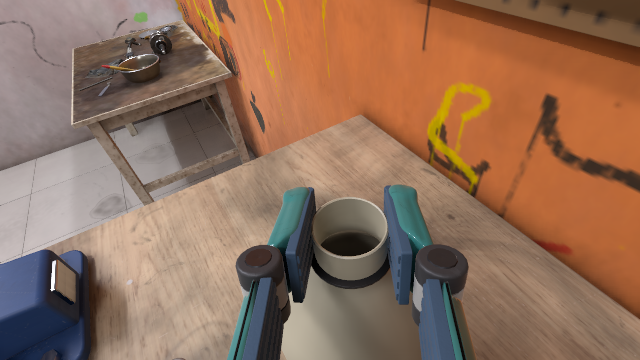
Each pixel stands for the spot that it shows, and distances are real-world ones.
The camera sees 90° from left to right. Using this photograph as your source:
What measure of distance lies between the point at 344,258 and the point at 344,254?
0.10 meters

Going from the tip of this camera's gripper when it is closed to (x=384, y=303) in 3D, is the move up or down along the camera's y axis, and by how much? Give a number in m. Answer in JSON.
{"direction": "down", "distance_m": 0.033}

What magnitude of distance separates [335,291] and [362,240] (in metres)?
0.08

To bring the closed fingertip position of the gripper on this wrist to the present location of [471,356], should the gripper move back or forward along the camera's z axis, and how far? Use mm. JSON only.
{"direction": "back", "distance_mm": 56}

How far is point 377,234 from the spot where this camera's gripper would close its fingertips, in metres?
0.02

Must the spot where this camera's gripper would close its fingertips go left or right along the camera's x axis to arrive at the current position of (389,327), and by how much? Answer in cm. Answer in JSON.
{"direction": "right", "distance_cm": 1.8}

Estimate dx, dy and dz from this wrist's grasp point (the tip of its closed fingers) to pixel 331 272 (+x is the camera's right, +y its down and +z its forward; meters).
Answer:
(-0.008, 0.018, -0.003)

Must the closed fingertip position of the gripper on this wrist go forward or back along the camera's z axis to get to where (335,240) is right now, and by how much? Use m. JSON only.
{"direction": "forward", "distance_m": 0.077}

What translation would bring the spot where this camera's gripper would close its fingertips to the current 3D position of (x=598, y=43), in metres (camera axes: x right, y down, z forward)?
(0.211, -0.130, 0.124)

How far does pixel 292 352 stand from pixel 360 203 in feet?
0.26

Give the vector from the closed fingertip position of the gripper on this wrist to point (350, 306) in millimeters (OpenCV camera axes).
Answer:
(1, 34, 2)

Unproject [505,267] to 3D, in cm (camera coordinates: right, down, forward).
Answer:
(21.3, 10.1, 37.0)

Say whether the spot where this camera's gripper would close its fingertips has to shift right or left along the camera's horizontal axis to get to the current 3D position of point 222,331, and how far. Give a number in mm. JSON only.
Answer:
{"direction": "left", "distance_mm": 118}

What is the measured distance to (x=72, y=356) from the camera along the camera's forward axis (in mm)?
332

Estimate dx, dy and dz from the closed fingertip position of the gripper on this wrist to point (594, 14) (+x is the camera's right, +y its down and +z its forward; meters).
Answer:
(0.187, -0.140, 0.099)

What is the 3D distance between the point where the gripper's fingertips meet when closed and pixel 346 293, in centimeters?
2.8

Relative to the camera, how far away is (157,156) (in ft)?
6.86

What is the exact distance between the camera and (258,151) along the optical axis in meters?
1.80

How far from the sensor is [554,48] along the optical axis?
0.29 m

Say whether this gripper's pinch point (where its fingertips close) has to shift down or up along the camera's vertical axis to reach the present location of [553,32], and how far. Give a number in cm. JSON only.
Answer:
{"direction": "up", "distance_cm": 15.0}
